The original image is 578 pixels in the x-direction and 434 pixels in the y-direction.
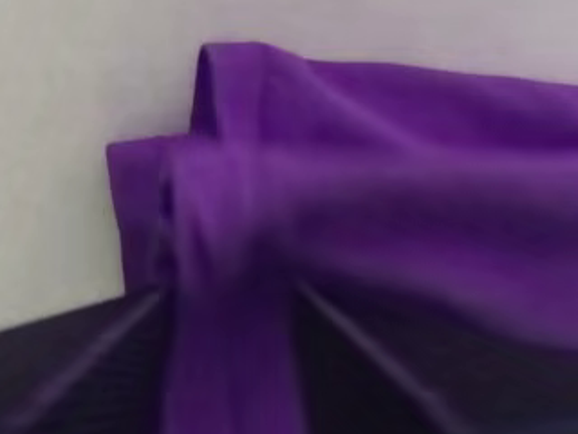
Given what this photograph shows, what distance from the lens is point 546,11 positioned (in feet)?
0.691

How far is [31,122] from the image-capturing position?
17.4 centimetres

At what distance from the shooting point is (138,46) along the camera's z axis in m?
0.178

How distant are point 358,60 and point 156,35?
0.213 ft

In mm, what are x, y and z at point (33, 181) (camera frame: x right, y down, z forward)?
(-77, -9, 176)

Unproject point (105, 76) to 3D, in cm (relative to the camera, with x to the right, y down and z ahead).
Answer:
(-5.5, -4.1, 17.7)

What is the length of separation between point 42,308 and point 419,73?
5.50 inches

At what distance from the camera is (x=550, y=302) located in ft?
0.654

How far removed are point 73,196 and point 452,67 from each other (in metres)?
0.131

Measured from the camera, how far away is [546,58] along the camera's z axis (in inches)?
8.38

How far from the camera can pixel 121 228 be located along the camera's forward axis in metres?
0.179

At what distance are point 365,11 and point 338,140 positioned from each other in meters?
0.049

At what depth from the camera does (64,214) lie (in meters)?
0.180

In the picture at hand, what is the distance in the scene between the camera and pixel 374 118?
0.182 meters

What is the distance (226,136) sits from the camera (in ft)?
0.562

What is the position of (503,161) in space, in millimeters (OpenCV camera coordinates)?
(67, -16, 187)
